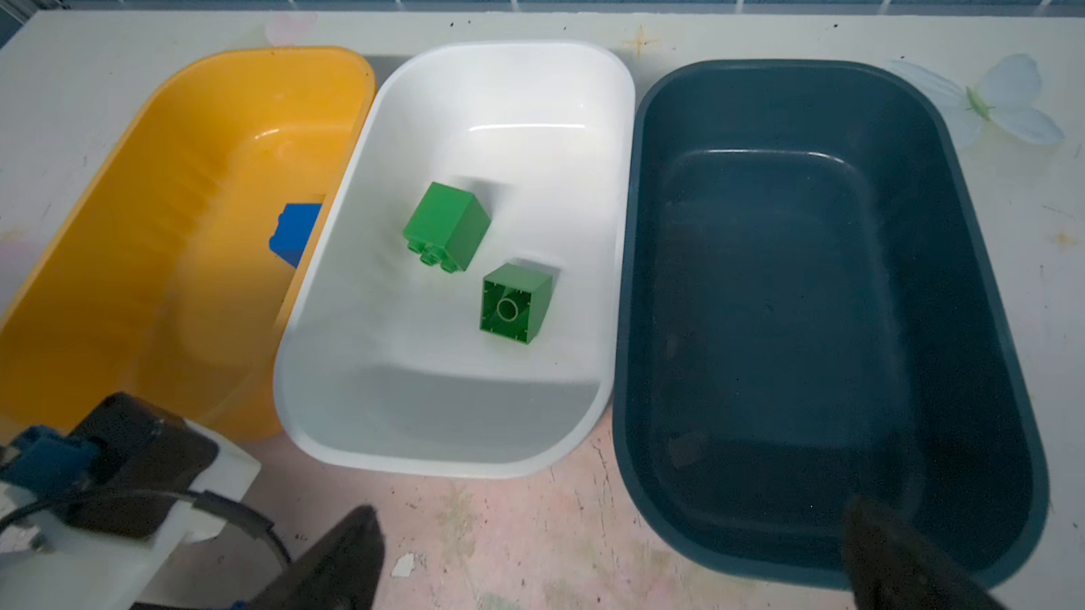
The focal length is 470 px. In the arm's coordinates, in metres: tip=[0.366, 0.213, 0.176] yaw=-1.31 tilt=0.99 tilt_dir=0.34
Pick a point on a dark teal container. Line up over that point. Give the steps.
Dark teal container: pixel (794, 326)
Spot straight below the gripper: (643, 534)
Offset right in the image: about 0.092 m
Offset up in the image: about 0.097 m
Image right, in the arm's axes = (cos(yaw), sin(yaw)) = (cos(-1.31), sin(-1.31)) = (0.258, -0.966)
Image up, in the arm's axes = (-sin(yaw), cos(yaw)) = (0.966, 0.258)
Move = offset right * image right + offset up * image up = 0.092 * (0.258, -0.966) + 0.097 * (0.966, 0.258) = (0.117, -0.064) m
Goal = tip + move = (0.366, 0.213) + (0.117, -0.064) = (0.483, 0.149) m
Distance to move = sqrt(0.117^2 + (-0.064)^2) = 0.133 m
Lined up to begin with (within 0.02 m)? 0.133 >= 0.02, so no
